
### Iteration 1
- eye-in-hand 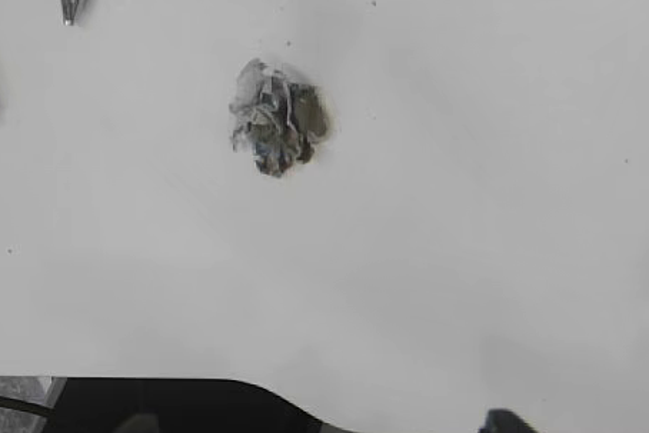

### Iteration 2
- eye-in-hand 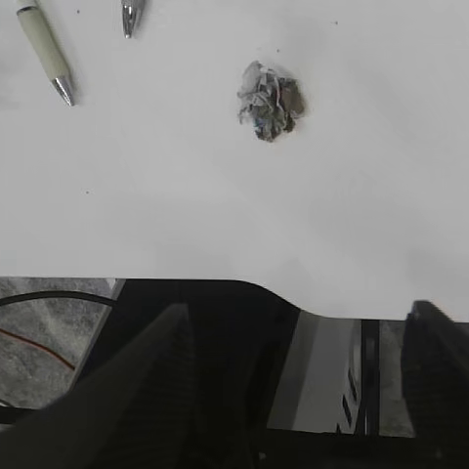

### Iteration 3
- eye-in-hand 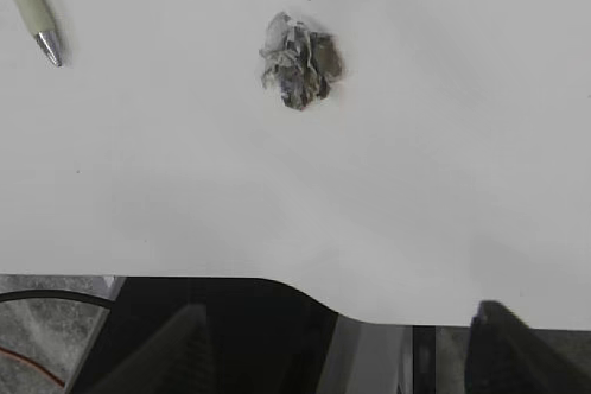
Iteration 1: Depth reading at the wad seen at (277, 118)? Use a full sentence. From the look of it, the wad seen at (277, 118) is 24.5cm from the camera.
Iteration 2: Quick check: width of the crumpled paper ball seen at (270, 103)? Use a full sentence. The breadth of the crumpled paper ball seen at (270, 103) is about 3.6cm.
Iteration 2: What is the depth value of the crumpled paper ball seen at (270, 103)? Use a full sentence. The estimated depth of the crumpled paper ball seen at (270, 103) from the camera is 24.6cm.
